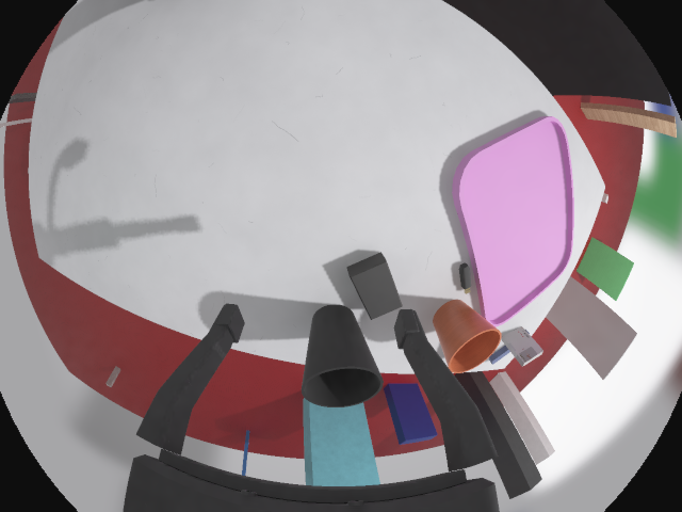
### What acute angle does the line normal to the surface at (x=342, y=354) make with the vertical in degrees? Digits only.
83

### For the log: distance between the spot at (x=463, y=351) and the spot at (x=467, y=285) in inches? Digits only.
4.0

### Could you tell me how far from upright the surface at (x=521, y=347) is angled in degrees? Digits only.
0

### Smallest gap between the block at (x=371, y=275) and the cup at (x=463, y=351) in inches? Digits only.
2.9

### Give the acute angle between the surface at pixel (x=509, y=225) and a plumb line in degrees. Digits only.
90

